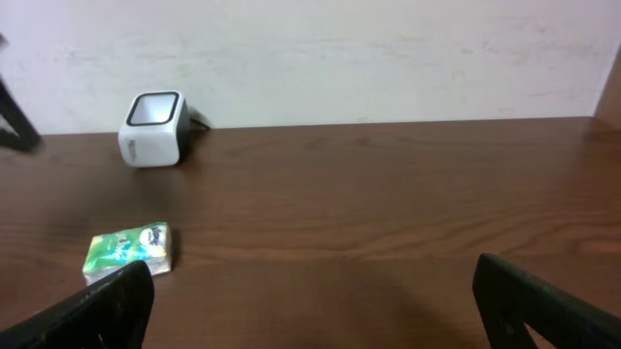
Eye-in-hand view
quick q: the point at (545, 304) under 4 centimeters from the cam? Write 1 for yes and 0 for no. 0
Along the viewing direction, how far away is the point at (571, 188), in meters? 0.399 meters
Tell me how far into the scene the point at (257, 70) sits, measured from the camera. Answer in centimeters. 55.7 centimeters
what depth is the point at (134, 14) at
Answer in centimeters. 51.1 centimeters
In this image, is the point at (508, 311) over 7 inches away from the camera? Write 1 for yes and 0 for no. 0
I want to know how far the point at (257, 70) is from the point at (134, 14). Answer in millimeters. 215 millimeters
